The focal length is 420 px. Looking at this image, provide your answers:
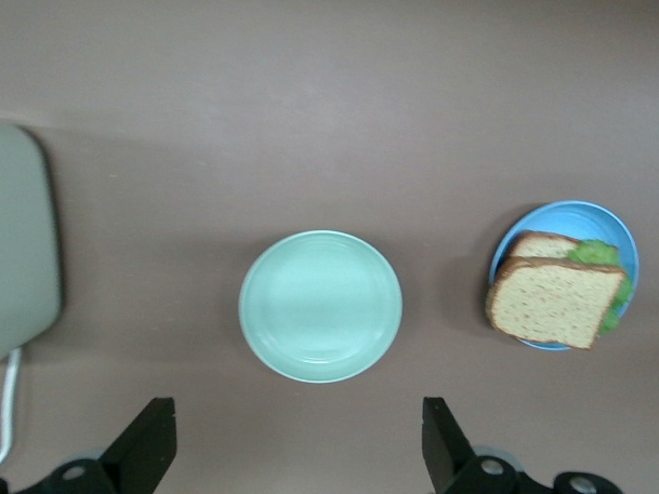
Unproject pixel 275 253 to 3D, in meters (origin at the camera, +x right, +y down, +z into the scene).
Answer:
(-0.067, 0.008, 0.517)

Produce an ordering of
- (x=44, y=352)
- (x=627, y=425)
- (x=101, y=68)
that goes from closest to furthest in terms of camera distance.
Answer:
(x=101, y=68) → (x=44, y=352) → (x=627, y=425)

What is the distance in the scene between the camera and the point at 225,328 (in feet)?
1.77

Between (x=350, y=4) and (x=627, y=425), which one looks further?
(x=627, y=425)

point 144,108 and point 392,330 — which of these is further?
point 392,330

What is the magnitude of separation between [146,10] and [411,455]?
2.180ft

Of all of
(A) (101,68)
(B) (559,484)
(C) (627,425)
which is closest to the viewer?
(B) (559,484)

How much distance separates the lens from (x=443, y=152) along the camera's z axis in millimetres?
521

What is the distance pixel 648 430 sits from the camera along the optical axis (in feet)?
2.05

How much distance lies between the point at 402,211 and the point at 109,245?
363mm

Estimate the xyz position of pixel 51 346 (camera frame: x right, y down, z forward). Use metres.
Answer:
(-0.353, 0.127, 0.526)

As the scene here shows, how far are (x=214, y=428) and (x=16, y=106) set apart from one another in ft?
1.52

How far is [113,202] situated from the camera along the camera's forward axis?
499 millimetres

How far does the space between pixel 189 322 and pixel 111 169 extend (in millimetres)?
209

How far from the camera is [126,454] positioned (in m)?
0.11

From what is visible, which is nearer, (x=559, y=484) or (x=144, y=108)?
(x=559, y=484)

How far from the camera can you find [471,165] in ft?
1.73

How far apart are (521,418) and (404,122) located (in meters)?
0.45

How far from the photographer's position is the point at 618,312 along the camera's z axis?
0.55 m

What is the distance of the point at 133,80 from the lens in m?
0.47

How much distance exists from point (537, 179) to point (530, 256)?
0.10 meters

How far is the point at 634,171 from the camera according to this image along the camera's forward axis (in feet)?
1.79

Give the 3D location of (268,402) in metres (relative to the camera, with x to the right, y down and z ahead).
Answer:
(-0.082, 0.211, 0.565)
